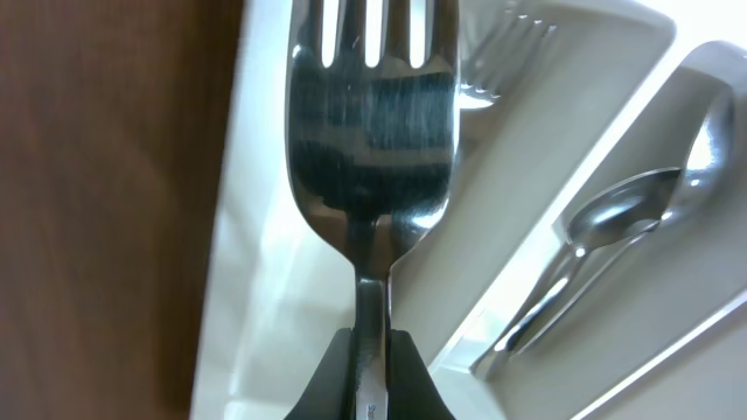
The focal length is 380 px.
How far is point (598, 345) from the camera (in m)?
0.21
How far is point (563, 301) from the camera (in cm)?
22.5
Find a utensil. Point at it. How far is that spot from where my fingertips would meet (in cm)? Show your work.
Where the fingertips would meet: pixel (369, 347), depth ~ 9.5 cm
Utensil: pixel (371, 117), depth ~ 7.3 cm
Ahead = object depth - fingertip depth = 7.3 - 9.5 = -2.2 cm
Right of the fingertips ~ 0.0 cm
Down from the fingertips ~ -5.2 cm
Straight-line distance = sqrt(ahead**2 + right**2 + down**2) = sqrt((-2.2)**2 + 0.0**2 + (-5.2)**2) = 5.6 cm
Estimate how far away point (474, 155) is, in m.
0.17
